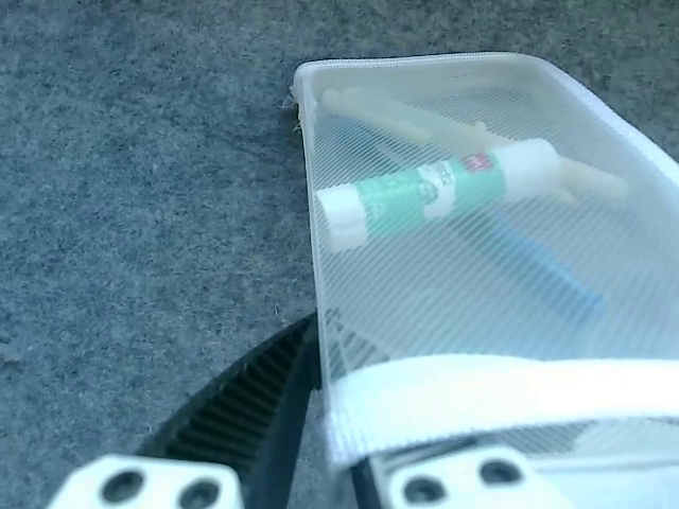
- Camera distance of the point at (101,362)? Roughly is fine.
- 10 in
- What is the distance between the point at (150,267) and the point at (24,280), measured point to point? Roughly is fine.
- 3 in
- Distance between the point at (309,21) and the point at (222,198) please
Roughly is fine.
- 5 in
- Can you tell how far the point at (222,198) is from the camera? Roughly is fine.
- 11 in
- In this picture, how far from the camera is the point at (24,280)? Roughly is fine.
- 11 in
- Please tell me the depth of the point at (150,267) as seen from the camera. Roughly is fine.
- 11 in
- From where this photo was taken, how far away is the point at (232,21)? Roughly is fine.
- 12 in
